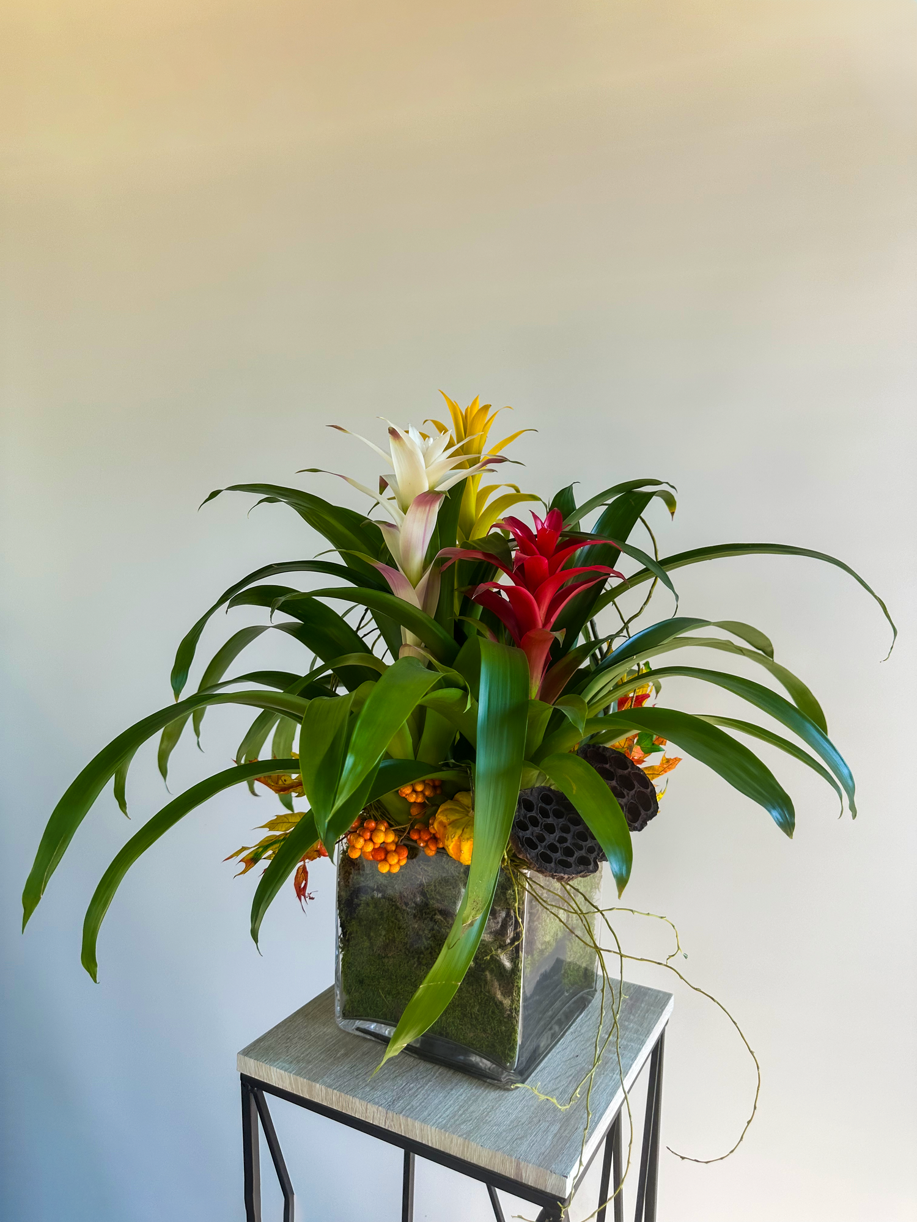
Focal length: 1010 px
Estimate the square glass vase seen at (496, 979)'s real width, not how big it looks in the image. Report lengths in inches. 6.1 in, roughly.
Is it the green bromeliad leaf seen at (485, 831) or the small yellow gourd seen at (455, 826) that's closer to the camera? Closer: the green bromeliad leaf
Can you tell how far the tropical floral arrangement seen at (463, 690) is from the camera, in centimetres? Maybe 73.0 cm.
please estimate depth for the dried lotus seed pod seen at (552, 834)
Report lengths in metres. Approximately 0.711 m.
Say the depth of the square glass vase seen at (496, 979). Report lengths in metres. 0.749 m or so.
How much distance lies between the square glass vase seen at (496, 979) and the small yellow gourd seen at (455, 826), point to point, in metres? My estimate is 0.125 m.
